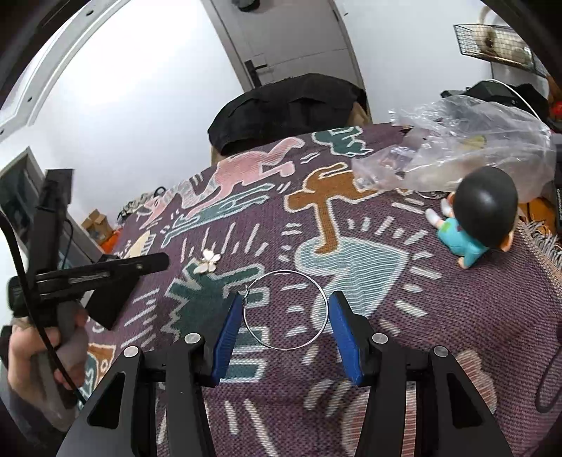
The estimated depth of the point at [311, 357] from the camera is 15.0 cm.
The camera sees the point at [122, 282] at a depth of 28.3 cm.
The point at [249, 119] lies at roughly 57.4 cm from the camera.
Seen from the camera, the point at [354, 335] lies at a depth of 7.8 cm.
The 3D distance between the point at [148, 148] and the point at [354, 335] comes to 206.1 cm.
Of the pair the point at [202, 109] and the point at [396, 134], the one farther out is the point at [202, 109].
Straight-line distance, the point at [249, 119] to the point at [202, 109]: 115.3 cm.
